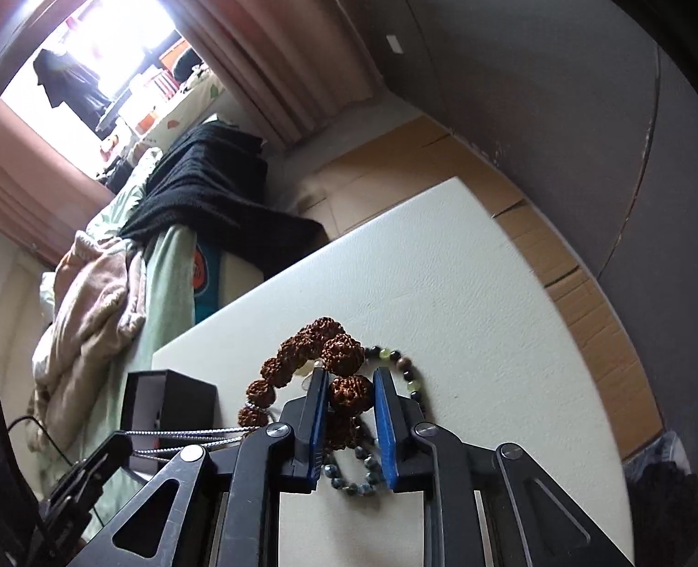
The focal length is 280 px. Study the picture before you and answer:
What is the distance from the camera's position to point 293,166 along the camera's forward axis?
1.320 meters

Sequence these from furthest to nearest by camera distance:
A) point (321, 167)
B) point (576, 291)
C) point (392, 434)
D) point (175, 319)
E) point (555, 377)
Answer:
point (321, 167) → point (576, 291) → point (175, 319) → point (555, 377) → point (392, 434)

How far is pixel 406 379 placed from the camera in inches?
6.62

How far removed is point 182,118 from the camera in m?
1.159

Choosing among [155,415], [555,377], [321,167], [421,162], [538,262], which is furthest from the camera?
[321,167]

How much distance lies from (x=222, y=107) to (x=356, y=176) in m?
0.865

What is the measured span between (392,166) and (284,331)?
0.911 m

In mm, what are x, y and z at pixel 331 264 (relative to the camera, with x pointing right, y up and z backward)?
(-16, 17, -249)

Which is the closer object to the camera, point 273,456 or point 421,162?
point 273,456

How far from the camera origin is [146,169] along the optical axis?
37.82 inches

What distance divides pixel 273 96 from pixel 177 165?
2.102ft

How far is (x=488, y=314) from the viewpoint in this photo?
0.165 m

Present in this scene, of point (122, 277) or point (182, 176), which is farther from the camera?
point (182, 176)

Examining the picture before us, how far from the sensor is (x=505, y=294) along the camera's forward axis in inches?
6.47

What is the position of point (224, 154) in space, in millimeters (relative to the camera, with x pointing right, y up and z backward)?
(-454, 486, -897)

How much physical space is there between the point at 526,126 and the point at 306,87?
111.3 centimetres

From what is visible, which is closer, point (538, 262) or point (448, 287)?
point (448, 287)

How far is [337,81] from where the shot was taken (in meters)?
1.187

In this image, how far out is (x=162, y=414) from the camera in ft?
0.589

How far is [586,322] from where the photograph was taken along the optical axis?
0.457m

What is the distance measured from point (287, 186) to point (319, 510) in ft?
4.208

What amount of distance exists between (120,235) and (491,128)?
1.047 meters

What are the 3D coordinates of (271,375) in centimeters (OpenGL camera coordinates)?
(-4.0, -4.7, -13.7)
